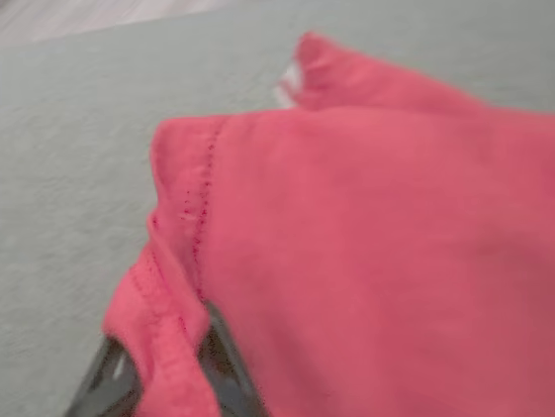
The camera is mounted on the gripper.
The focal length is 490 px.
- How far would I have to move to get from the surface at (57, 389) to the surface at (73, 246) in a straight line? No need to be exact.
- Approximately 6cm
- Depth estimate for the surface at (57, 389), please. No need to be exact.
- Approximately 14cm
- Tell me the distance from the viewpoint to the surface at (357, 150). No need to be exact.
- Approximately 14cm
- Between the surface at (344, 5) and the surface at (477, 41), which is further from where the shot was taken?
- The surface at (344, 5)
